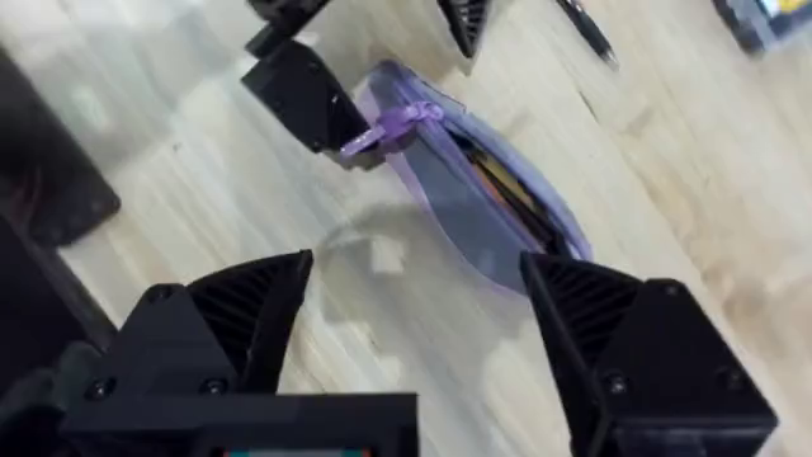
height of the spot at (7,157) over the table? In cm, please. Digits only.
1.5
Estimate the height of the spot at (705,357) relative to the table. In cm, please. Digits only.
31.7
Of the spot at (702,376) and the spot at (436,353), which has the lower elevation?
spot at (436,353)
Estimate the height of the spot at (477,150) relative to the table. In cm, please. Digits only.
8.7
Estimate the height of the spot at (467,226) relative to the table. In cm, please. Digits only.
4.0
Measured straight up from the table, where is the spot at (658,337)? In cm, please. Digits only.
31.2
